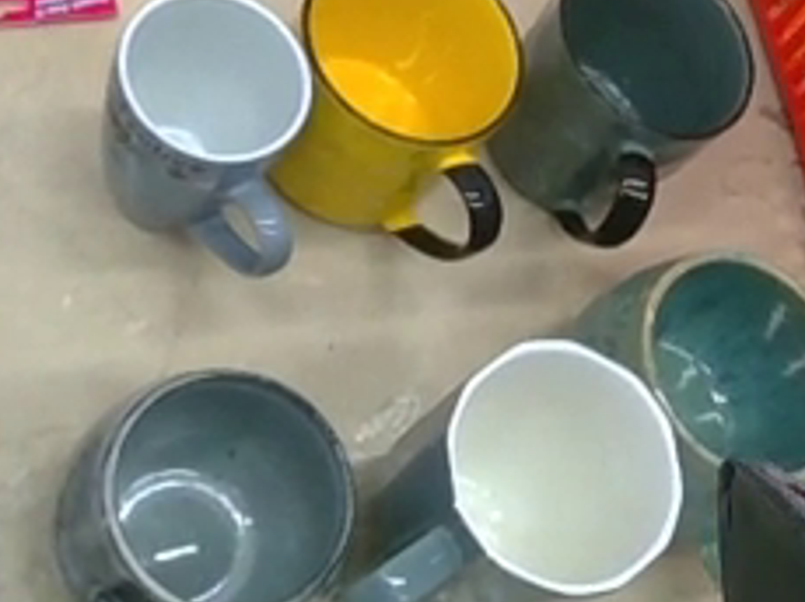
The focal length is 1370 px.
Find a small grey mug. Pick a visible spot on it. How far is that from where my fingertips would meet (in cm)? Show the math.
Where the fingertips would meet: at (314, 489), depth: about 14.8 cm
Small grey mug: at (208, 96), depth: about 49.5 cm
Ahead = object depth - fingertip depth = 49.5 - 14.8 = 34.7 cm
Right of the fingertips: about -5.8 cm
Down from the fingertips: about -8.5 cm
Straight-line distance = sqrt(ahead^2 + right^2 + down^2) = sqrt(34.7^2 + (-5.8)^2 + (-8.5)^2) = 36.2 cm
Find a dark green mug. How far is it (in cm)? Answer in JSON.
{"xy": [635, 57], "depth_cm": 61.2}
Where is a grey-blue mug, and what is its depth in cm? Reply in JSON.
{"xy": [208, 495], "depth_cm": 50.1}
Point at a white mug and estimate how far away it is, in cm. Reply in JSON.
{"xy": [533, 488], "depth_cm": 46.7}
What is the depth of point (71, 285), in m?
0.519
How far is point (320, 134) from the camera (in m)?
0.511
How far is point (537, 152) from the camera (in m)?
0.582
